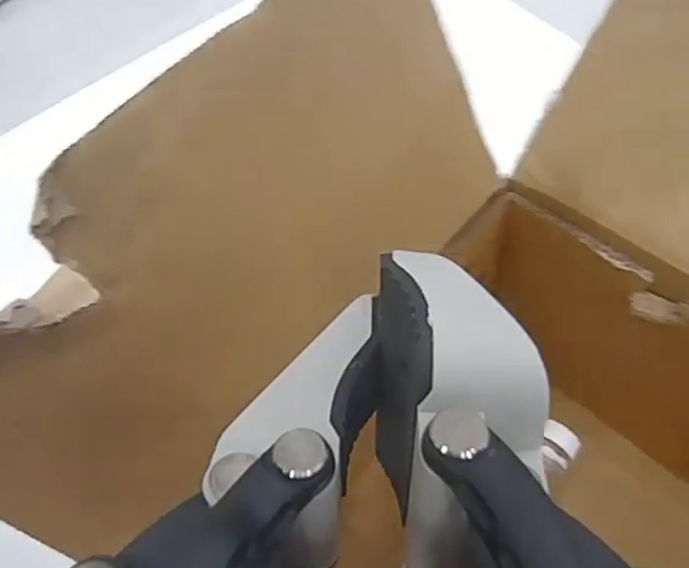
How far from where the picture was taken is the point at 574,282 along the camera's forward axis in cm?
26.9

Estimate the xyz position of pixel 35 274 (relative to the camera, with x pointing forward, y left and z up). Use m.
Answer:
(0.486, 0.252, 0.006)

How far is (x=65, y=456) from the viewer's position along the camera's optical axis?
166 mm

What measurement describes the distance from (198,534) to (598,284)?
22.9 cm

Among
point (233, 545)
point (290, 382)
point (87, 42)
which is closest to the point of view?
point (233, 545)

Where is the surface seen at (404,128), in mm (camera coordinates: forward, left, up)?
(216, -21, 57)

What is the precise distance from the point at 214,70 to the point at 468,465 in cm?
13.1

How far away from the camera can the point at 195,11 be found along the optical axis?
1652 millimetres

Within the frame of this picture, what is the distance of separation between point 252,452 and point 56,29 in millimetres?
1941

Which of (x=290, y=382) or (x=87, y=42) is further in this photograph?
(x=87, y=42)

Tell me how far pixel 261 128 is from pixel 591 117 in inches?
5.80

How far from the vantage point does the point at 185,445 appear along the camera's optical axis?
19.3 cm

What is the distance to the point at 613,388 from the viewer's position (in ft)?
1.022

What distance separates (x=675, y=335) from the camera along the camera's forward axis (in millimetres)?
243

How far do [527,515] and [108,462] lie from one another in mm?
141

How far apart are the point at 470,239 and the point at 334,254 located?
78mm

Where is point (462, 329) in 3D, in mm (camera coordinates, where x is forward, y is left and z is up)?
(101, -20, -8)

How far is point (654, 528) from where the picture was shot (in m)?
0.310

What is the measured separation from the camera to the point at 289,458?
0.085m

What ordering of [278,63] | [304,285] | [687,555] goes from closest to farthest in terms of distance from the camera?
[278,63], [304,285], [687,555]

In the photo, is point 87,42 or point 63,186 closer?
point 63,186

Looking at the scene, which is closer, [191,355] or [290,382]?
[290,382]

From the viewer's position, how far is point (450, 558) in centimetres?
8.5
